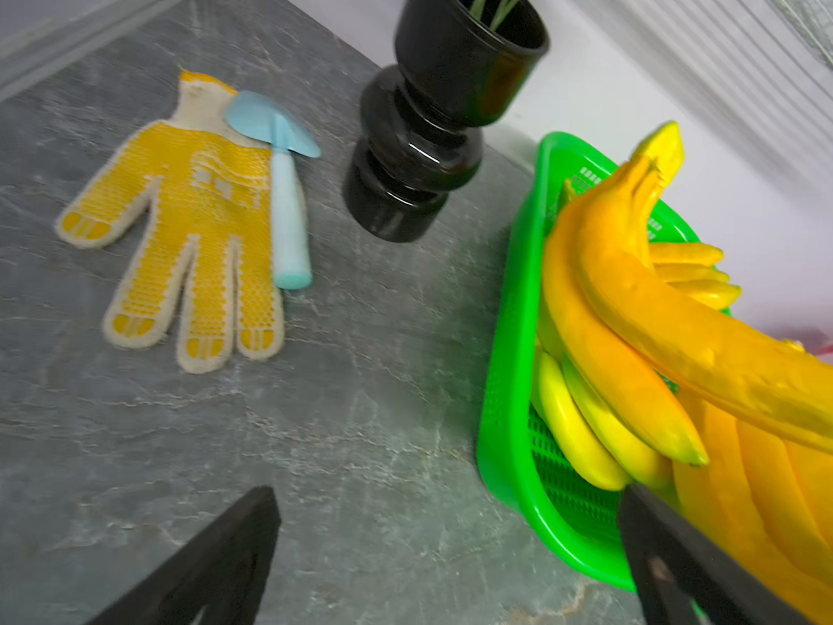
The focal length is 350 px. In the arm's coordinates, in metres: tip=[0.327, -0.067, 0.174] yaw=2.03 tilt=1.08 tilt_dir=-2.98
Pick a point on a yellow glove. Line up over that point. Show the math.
Yellow glove: pixel (195, 233)
Going straight down, the gripper lands at: (314, 520)
Error right in the image ≈ -0.111 m
Error up in the image ≈ 0.161 m
Image right, in the arm's axes = (cos(yaw), sin(yaw)) = (cos(2.03), sin(2.03)) = (-0.443, 0.896)
Image up, in the arm's axes = (-sin(yaw), cos(yaw)) = (-0.896, -0.443)
Move = error right * image right + error up * image up = -0.111 * (-0.443, 0.896) + 0.161 * (-0.896, -0.443) = (-0.095, -0.171) m
New position = tip + move = (0.327, -0.067) + (-0.095, -0.171) = (0.232, -0.238) m
Length of the move = sqrt((-0.095)^2 + (-0.171)^2) = 0.196 m
Lined up to begin with (within 0.02 m)? 0.196 >= 0.02, so no
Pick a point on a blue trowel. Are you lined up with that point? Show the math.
Blue trowel: pixel (285, 205)
Going straight down, the gripper lands at: (314, 520)
Error right in the image ≈ -0.062 m
Error up in the image ≈ 0.187 m
Image right, in the arm's axes = (cos(yaw), sin(yaw)) = (cos(2.03), sin(2.03)) = (-0.443, 0.896)
Image up, in the arm's axes = (-sin(yaw), cos(yaw)) = (-0.896, -0.443)
Move = error right * image right + error up * image up = -0.062 * (-0.443, 0.896) + 0.187 * (-0.896, -0.443) = (-0.140, -0.138) m
New position = tip + move = (0.327, -0.067) + (-0.140, -0.138) = (0.187, -0.205) m
Length of the move = sqrt((-0.140)^2 + (-0.138)^2) = 0.197 m
Lined up (within 0.02 m)? 0.197 >= 0.02, so no
